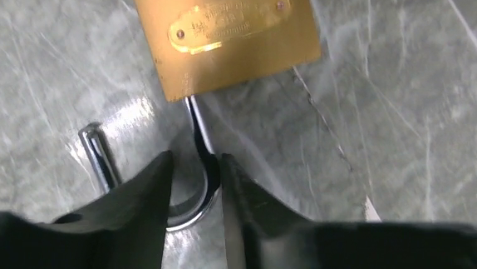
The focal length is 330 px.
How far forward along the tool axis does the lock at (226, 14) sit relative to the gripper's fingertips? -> 1.3 in
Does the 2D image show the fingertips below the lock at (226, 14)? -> yes
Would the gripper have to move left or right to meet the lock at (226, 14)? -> right
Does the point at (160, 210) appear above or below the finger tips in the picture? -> below
